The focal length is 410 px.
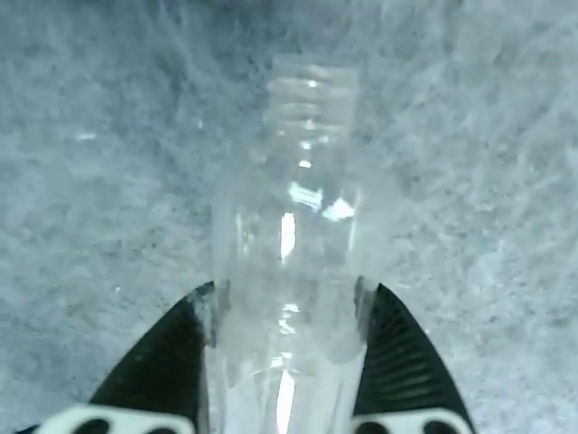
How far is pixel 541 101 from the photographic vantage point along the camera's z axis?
4.70 inches

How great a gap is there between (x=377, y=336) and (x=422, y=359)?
0.042 ft

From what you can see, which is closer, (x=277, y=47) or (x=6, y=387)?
(x=277, y=47)

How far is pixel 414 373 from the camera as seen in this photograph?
0.09 m

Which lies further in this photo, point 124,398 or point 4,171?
point 4,171

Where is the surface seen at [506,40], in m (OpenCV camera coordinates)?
(0.057, -0.049, 0.113)

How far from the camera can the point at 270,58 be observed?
4.63 inches

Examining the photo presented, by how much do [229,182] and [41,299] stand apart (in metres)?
0.09

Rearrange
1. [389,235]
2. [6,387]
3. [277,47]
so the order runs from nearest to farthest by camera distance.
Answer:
[277,47] < [389,235] < [6,387]

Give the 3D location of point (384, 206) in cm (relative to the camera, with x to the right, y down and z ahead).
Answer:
(2.7, -0.3, 13.0)

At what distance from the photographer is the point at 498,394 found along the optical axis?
168mm

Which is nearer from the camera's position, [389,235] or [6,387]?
[389,235]

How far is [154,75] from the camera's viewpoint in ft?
0.40

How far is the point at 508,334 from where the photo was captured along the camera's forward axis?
0.15m

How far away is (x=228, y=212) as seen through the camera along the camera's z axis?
0.13 meters

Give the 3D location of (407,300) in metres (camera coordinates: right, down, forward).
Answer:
(0.040, 0.031, 0.150)

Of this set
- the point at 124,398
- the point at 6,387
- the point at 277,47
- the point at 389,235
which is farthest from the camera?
the point at 6,387

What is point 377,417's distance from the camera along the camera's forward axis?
7.9 cm

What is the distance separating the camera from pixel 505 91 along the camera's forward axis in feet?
0.39

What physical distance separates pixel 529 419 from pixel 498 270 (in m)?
0.08

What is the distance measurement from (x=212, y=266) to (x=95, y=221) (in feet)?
0.14

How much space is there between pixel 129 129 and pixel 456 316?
0.13m

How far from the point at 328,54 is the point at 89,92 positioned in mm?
73
